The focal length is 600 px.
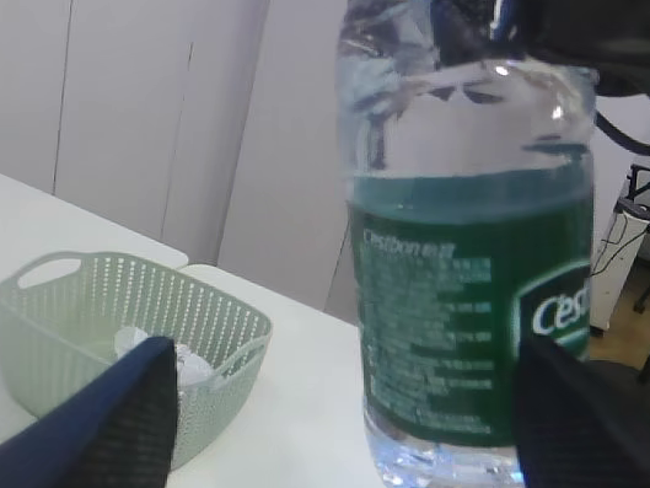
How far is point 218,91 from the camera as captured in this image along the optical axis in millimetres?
1746

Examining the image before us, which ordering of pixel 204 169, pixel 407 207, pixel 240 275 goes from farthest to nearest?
1. pixel 240 275
2. pixel 204 169
3. pixel 407 207

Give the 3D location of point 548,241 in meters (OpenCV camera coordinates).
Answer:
(0.045, -0.001, 0.122)

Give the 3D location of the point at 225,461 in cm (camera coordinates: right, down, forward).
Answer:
(-8.1, 17.6, 50.3)

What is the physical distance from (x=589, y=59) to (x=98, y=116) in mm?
1399

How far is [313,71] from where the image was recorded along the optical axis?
1.777 meters

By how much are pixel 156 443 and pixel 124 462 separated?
13mm

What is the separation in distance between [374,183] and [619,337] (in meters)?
2.962

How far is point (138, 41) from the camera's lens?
139.7 cm

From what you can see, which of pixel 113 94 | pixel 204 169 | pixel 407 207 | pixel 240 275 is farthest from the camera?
pixel 240 275

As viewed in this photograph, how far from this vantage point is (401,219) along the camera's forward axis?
0.124m

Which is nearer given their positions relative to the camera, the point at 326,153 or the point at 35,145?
the point at 35,145

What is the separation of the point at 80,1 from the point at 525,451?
1333mm

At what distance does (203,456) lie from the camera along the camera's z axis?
503 mm

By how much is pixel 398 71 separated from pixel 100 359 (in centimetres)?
37.2

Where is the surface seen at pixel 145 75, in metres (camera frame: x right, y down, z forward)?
(-0.434, -0.408, 1.462)

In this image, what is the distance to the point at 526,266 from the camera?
0.400ft

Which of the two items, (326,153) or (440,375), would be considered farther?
(326,153)

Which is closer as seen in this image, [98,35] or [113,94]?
[98,35]

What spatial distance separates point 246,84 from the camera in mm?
1853

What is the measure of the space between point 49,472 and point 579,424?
0.240ft

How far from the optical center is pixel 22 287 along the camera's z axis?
0.550m

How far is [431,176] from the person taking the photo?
0.399ft
